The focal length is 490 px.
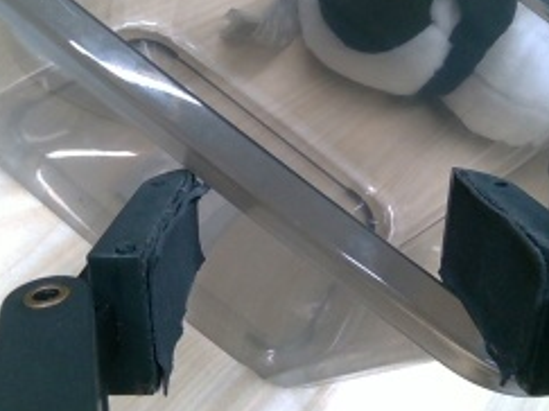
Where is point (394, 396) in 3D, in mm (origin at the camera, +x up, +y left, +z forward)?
(-86, -54, 224)

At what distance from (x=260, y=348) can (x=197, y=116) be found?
0.12 metres

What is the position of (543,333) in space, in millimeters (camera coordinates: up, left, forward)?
(-18, -39, 71)

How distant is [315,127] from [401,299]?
20.8cm

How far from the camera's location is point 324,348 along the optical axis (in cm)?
16.4

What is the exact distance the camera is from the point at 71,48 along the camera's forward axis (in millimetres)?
93

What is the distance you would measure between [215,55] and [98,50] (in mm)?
199

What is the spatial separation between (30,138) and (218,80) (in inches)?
5.07

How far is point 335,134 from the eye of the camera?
0.928 ft

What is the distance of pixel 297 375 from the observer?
0.633 ft

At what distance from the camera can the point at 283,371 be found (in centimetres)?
19.5

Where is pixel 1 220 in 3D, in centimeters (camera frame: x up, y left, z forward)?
(-0.6, 11.2, 20.3)

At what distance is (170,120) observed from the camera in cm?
9.3

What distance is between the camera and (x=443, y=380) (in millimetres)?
236

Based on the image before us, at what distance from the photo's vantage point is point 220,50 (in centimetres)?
28.3

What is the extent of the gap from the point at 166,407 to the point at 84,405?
15.1 cm

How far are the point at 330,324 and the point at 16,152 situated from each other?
14.0cm

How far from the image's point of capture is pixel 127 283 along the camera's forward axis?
0.07m
